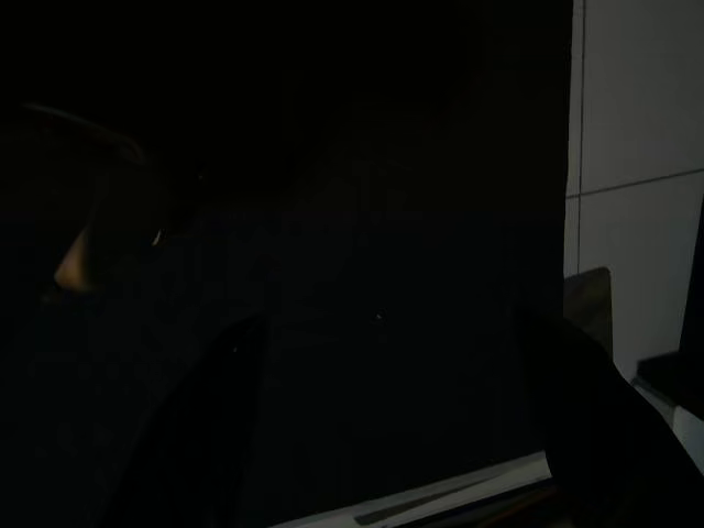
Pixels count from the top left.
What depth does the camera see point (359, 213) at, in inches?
The camera is 13.9 in from point (359, 213).
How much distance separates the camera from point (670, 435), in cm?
It's about 6.9 cm away.
